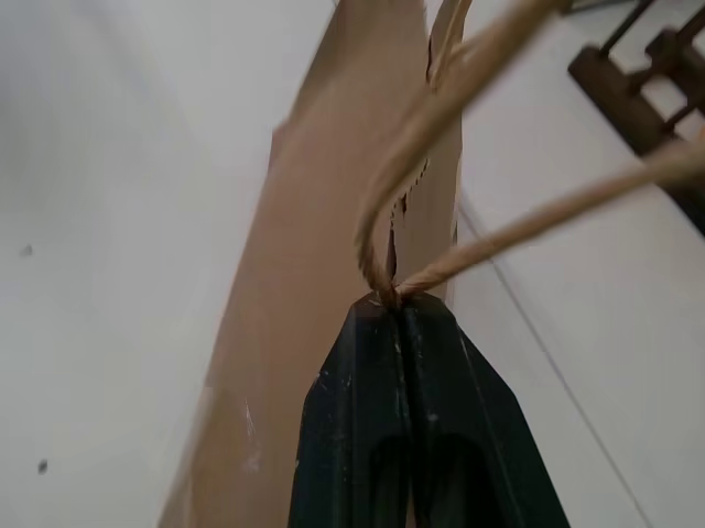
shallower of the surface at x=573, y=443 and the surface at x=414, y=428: surface at x=414, y=428
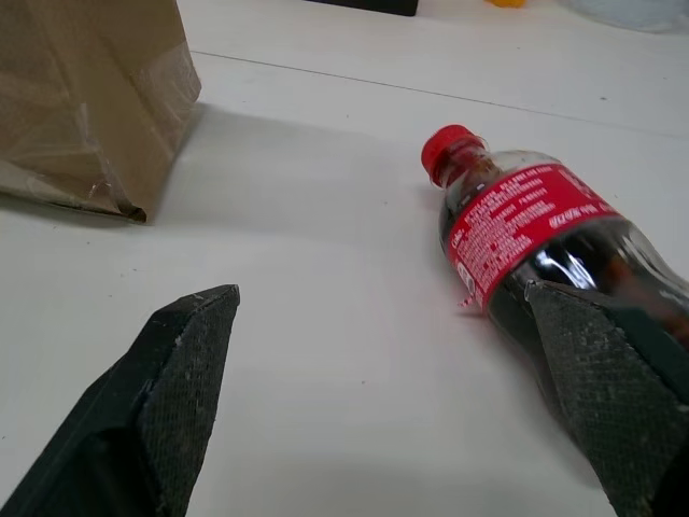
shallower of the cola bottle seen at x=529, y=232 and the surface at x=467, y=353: cola bottle seen at x=529, y=232
